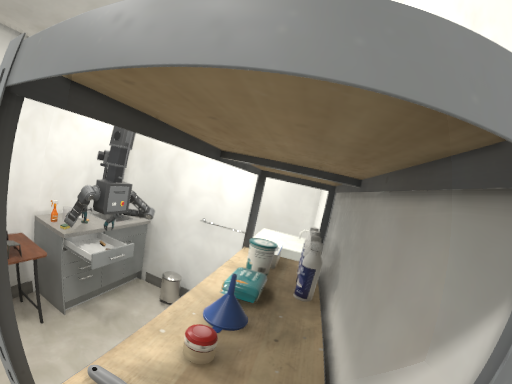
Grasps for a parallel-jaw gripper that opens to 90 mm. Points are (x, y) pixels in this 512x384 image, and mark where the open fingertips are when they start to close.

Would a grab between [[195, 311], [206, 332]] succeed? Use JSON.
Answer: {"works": false, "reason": "misses"}

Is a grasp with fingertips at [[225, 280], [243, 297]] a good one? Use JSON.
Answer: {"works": true}

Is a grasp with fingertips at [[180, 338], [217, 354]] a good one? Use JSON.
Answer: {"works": true}

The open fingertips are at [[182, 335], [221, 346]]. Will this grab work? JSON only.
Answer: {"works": true}

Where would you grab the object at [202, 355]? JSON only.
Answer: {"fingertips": [[178, 339], [221, 348]]}

